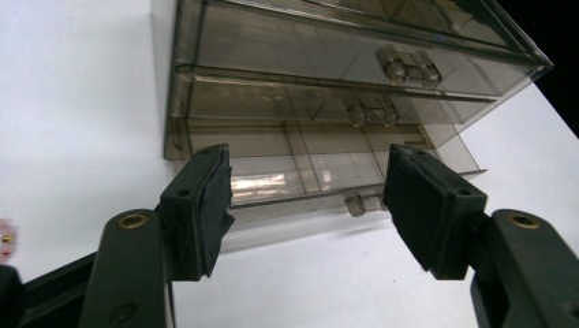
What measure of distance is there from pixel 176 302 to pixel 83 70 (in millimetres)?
150

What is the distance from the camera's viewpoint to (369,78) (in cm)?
15.6

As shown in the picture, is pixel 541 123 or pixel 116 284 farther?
pixel 541 123

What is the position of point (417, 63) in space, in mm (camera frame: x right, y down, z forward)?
(67, -53, 156)

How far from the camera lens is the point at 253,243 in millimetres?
168

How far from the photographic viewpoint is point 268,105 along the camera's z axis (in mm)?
153

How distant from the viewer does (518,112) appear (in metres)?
0.39

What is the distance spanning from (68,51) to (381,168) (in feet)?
0.75

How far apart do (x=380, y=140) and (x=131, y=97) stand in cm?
18.7

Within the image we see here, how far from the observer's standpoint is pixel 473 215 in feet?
0.24

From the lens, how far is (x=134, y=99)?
0.607ft

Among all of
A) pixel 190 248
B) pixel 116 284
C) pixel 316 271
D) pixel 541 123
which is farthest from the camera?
pixel 541 123

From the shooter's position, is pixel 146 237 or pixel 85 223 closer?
pixel 146 237

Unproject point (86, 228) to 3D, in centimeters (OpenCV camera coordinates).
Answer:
(-9.7, 3.1, 14.1)

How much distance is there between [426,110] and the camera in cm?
20.2

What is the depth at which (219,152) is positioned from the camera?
95 millimetres

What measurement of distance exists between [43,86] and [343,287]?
8.18 inches
